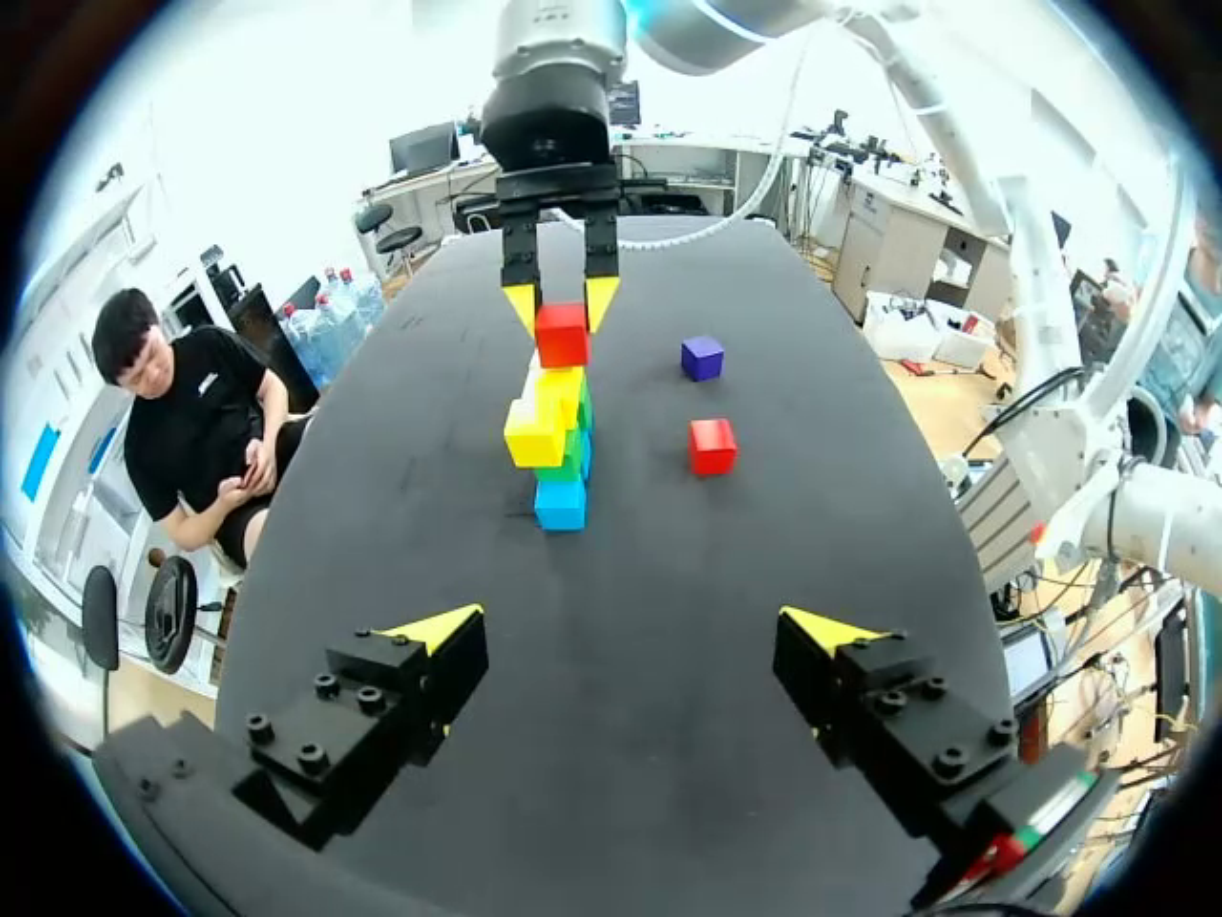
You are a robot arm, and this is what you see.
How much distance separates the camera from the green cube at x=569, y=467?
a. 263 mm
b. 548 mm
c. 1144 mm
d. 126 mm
a.
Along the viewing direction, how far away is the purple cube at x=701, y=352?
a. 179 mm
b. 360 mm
b.
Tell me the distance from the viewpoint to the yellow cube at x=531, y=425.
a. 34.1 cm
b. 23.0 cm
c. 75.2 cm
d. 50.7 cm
b.
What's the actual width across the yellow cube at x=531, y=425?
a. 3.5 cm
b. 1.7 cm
a.
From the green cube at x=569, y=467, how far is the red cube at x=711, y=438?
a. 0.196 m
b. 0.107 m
b.
